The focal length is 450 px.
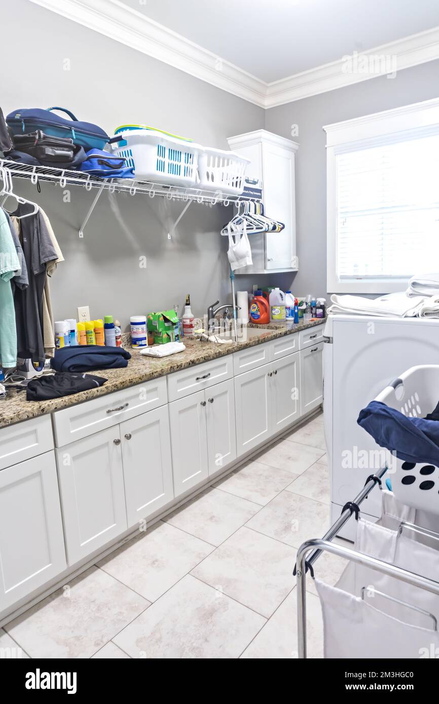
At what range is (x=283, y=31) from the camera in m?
2.89

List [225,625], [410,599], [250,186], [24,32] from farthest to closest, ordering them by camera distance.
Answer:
[250,186]
[24,32]
[225,625]
[410,599]

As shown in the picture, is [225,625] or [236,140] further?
[236,140]

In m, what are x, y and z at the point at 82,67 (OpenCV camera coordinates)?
(-0.75, -1.57, 2.45)

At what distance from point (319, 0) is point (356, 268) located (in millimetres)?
1822

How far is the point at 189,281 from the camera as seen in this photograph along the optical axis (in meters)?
3.28

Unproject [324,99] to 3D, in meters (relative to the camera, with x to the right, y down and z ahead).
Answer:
(0.85, -2.06, 3.62)

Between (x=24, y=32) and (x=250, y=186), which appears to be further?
(x=250, y=186)

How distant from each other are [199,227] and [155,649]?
2652 mm

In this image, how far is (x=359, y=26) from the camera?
9.46 feet

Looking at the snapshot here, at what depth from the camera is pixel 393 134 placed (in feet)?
10.9

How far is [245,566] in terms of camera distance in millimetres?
2043

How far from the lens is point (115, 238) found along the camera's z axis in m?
2.72

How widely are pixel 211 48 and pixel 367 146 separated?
4.45ft

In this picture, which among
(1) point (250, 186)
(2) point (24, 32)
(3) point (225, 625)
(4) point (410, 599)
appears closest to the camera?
(4) point (410, 599)

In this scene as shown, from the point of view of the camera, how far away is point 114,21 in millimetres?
2545

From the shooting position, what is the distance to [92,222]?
8.41 ft

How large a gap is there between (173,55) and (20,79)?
1.21m

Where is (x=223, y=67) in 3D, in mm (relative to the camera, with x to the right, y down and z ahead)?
(28, -2113, 3301)

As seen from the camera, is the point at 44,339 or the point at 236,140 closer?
the point at 44,339

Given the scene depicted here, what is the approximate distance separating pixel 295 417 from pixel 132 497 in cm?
172

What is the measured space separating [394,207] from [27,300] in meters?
2.79

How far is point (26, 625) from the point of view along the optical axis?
1.75 meters
